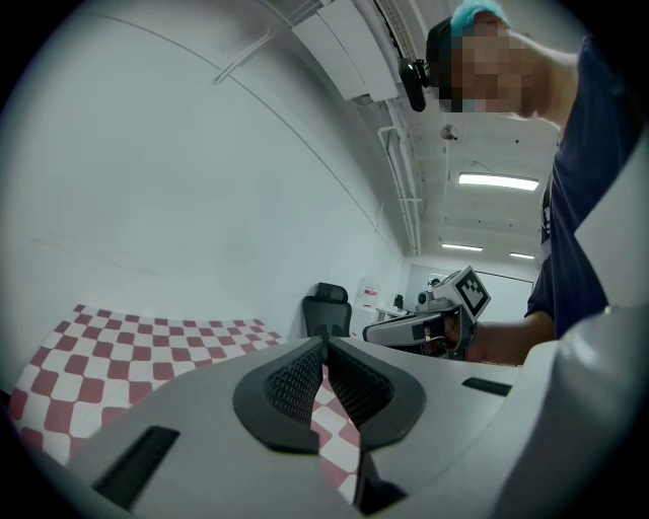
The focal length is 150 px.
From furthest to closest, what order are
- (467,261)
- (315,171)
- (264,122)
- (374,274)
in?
(467,261), (374,274), (315,171), (264,122)

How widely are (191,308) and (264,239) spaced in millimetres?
542

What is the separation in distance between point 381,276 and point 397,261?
25.02 inches

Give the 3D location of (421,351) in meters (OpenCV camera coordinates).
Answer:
(0.128, 0.123, 0.167)

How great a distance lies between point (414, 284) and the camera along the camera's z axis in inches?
120.23

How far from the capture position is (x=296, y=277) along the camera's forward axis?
108.0cm

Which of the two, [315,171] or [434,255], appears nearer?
[315,171]

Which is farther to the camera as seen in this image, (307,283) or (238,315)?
(307,283)

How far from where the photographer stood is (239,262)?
0.775m

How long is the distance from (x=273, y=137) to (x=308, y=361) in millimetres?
1115

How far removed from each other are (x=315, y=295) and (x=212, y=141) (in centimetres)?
120.8

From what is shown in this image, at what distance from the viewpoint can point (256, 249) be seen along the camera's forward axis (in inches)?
32.96

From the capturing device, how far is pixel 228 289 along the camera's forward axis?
0.741 meters

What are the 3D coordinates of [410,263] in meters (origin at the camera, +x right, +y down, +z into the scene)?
(1.910, 0.080, 3.203)

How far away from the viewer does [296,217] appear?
39.70 inches

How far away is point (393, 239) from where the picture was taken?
229.0cm

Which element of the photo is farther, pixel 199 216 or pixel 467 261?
pixel 467 261

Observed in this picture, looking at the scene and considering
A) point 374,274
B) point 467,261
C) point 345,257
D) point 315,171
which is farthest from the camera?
point 467,261

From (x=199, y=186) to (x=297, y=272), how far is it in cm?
78.8

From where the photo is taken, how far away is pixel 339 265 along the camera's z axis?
140.2 centimetres

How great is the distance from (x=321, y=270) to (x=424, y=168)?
6.891 ft

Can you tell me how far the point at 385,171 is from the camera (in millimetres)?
1813

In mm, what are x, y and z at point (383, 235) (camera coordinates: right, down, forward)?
(788, -324, 1985)
